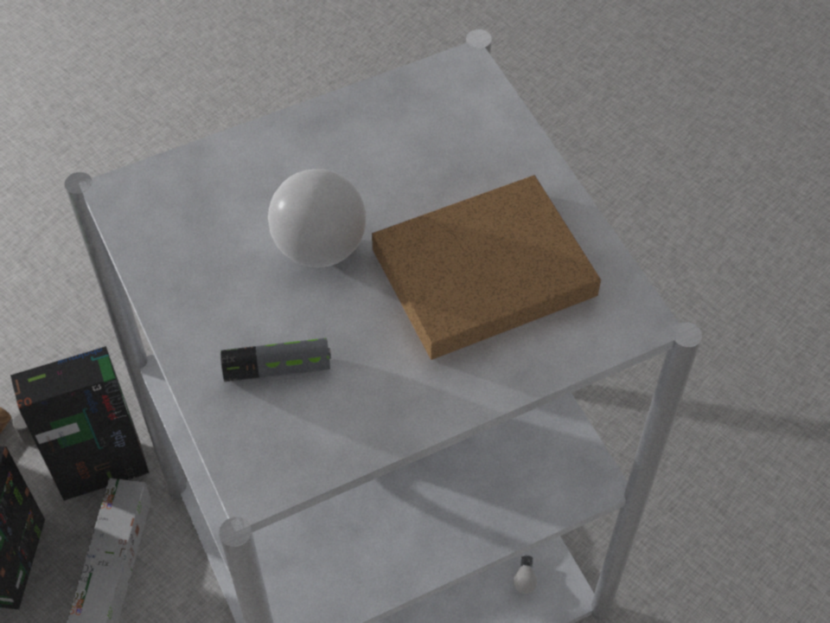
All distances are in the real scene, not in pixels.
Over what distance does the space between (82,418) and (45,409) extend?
0.044 meters

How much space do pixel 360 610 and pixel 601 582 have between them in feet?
0.971

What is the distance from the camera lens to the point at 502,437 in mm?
1160

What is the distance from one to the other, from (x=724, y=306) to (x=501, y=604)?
1.452 feet

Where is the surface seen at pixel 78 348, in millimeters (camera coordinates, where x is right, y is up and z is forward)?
(-372, -41, 1513)

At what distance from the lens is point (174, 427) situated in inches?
45.85

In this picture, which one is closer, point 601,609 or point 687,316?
point 601,609

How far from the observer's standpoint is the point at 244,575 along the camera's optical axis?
877mm

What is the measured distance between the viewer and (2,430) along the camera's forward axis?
4.743ft

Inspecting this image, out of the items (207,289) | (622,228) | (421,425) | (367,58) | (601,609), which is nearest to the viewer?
(421,425)

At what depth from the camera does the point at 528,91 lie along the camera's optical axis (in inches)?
67.73

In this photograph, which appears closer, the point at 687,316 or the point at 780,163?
the point at 687,316

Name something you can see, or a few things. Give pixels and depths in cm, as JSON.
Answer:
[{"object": "box", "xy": [80, 422], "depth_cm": 130.4}, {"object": "ball", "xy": [316, 218], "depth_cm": 90.0}]

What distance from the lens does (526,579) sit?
1331 mm

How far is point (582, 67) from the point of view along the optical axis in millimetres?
1743

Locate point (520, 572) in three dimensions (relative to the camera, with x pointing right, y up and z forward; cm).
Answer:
(10.3, -25.4, 133.8)

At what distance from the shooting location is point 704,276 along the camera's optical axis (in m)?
1.567

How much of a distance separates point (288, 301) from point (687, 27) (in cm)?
102.0
